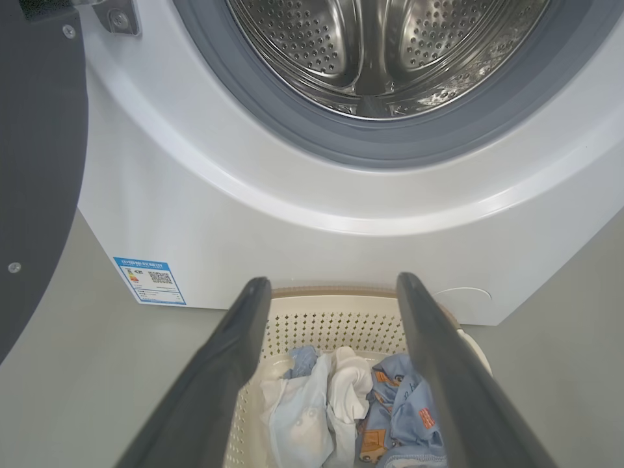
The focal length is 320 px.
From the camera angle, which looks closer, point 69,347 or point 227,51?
point 227,51

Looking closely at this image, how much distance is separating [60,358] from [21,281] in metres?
0.299

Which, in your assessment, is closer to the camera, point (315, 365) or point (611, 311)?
point (315, 365)

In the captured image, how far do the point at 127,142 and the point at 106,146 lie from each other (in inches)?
0.77

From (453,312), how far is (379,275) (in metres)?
0.165

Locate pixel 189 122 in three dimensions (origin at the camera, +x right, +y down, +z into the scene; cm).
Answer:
(-9.9, -9.0, 26.7)

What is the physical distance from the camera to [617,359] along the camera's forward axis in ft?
1.594

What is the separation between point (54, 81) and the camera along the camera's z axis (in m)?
0.175

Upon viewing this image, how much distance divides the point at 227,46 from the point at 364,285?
1.018 ft

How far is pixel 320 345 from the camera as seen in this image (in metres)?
0.441

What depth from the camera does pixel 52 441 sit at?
374mm

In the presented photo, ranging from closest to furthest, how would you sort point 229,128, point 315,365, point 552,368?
point 229,128 → point 315,365 → point 552,368

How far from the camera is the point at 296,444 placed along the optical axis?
333 millimetres

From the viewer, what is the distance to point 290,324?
41.5 cm

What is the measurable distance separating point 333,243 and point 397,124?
0.142 meters

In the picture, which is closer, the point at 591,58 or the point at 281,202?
the point at 591,58

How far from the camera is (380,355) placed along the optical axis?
442 millimetres

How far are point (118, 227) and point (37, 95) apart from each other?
0.649 ft

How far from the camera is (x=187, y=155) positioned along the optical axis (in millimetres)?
282

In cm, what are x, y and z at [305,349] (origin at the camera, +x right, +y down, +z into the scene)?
(-0.8, 14.3, 40.4)

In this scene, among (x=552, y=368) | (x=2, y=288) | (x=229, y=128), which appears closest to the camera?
(x=2, y=288)

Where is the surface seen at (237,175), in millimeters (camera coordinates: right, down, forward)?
(-69, -54, 307)

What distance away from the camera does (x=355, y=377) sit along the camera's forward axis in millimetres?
358
